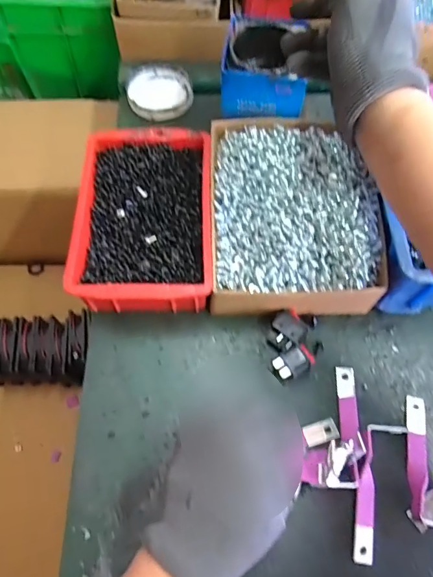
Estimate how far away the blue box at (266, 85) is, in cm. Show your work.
Opposite edges: (263, 19), (263, 116)
Physical size ~ 11.0 cm
Apparent size = 116 - 19 = 97 px
Focal length ~ 410 px
Depth = focal length * physical size / apparent size = 410 * 11.0 / 97 = 46.5 cm
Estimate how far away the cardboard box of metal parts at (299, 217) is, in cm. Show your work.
Opposite edges: (298, 120), (298, 313)
Physical size ~ 20.3 cm
Apparent size = 313 - 120 = 193 px
Depth = focal length * physical size / apparent size = 410 * 20.3 / 193 = 43.1 cm
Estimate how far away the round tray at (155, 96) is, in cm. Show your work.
Opposite edges: (126, 93), (193, 93)
Physical size ~ 9.1 cm
Apparent size = 193 - 126 = 67 px
Depth = focal length * physical size / apparent size = 410 * 9.1 / 67 = 55.7 cm
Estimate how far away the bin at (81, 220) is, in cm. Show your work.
Opposite edges: (139, 128), (139, 310)
Physical size ~ 19.2 cm
Apparent size = 310 - 128 = 182 px
Depth = focal length * physical size / apparent size = 410 * 19.2 / 182 = 43.3 cm
